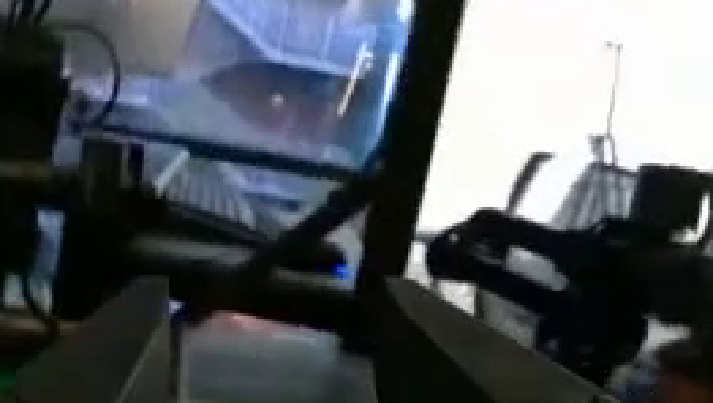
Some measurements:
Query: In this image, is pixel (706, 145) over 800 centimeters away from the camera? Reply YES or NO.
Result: NO
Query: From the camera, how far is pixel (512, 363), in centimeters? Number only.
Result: 8
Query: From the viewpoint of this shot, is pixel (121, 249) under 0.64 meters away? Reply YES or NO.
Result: NO
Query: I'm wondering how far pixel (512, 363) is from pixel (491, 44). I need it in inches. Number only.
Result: 117
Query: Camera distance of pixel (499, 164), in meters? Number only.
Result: 3.05
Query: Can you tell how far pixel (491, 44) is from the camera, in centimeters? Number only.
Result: 299
